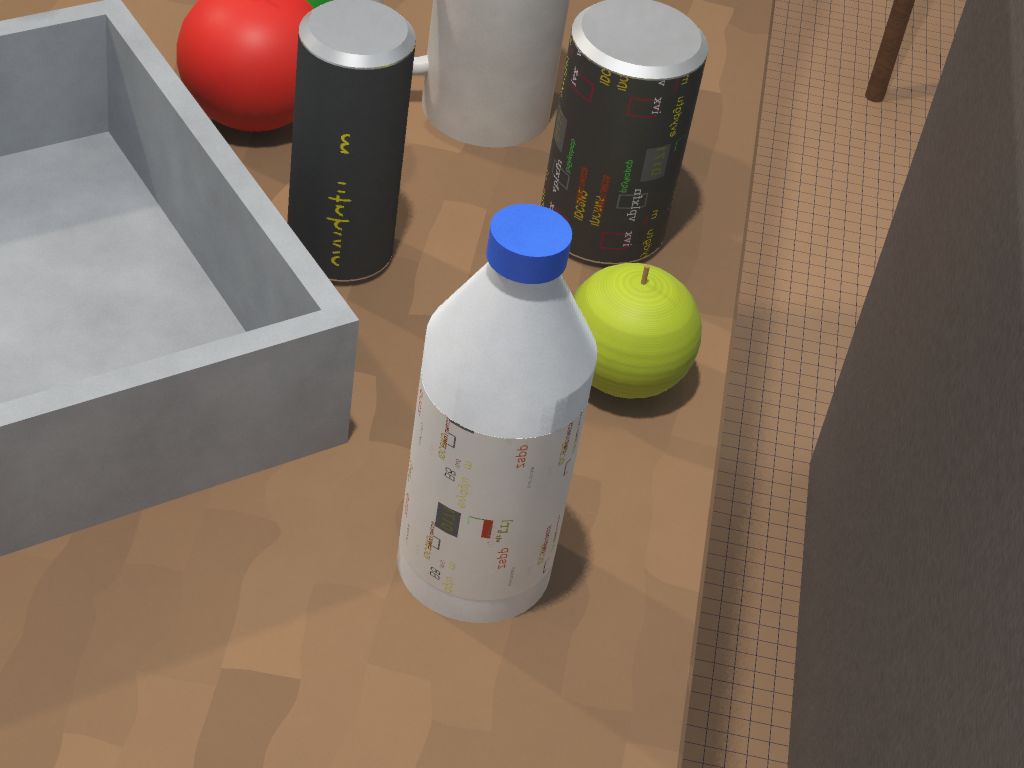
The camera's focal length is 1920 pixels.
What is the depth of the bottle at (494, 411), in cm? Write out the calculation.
True size ≈ 6.5 cm
Edges: (417, 399), (582, 426)
Size in pixels = √((582 - 417)² + (426 - 399)²) = 167 px
Depth = focal length · true size / size in pixels = 1920 · 6.5 / 167 = 74.7 cm
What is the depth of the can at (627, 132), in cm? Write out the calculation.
True size ≈ 6.5 cm
Edges: (556, 116), (685, 146)
Size in pixels = √((685 - 556)² + (146 - 116)²) = 132 px
Depth = focal length · true size / size in pixels = 1920 · 6.5 / 132 = 94.5 cm
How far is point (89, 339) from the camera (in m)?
0.888
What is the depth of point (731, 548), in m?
2.127
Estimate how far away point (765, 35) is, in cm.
115.2
